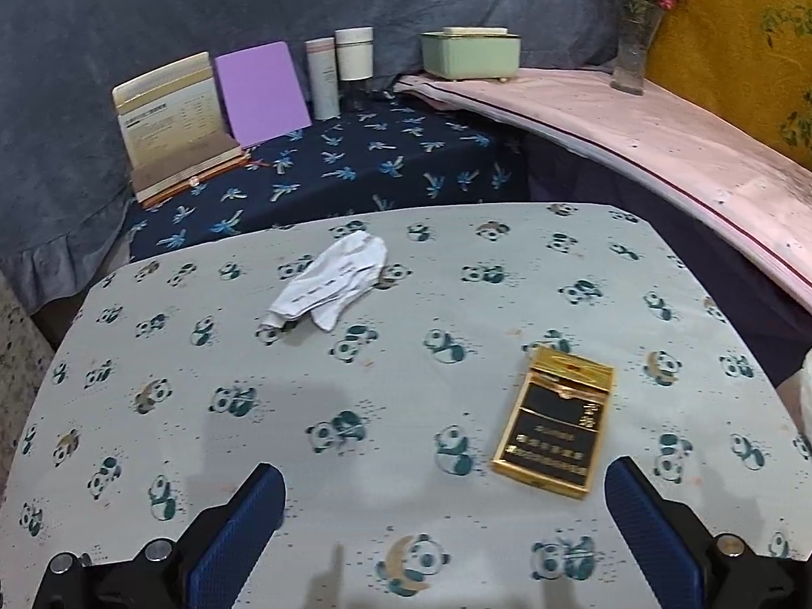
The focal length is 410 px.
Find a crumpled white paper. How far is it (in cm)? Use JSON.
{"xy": [330, 281], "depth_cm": 30.8}
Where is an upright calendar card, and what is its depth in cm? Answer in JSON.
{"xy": [175, 117], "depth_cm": 56.4}
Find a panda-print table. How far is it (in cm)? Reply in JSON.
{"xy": [178, 393], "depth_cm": 25.5}
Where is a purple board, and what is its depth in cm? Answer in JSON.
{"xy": [261, 92], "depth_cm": 64.7}
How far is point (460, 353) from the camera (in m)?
0.278
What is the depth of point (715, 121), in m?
0.767
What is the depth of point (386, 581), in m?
0.178
